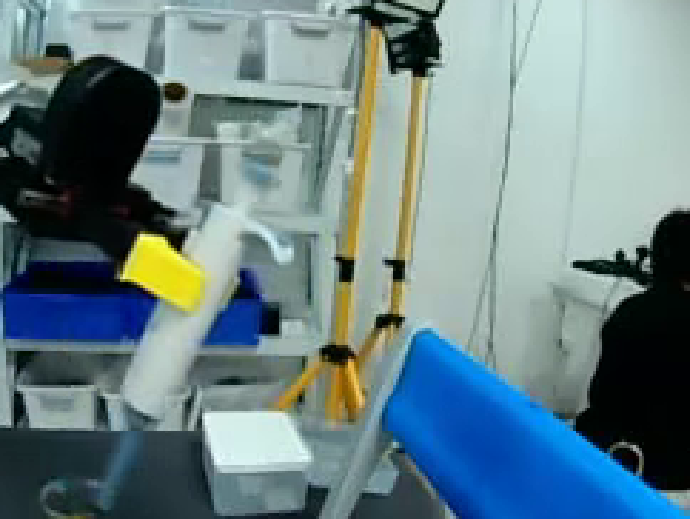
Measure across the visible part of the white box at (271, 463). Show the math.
Physical size ≈ 11.0 cm
Edge pixels: (203, 463), (309, 463)
Apparent size = 309 − 203 = 106 px
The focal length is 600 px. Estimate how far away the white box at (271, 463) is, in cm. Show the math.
Distance = focal length × physical size / apparent size = 600 × 11.0 / 106 = 62.3 cm
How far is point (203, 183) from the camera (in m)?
1.883
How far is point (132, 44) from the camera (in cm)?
174.0
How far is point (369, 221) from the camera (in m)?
2.457
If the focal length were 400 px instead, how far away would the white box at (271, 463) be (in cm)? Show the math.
Distance = focal length × physical size / apparent size = 400 × 11.0 / 106 = 41.5 cm
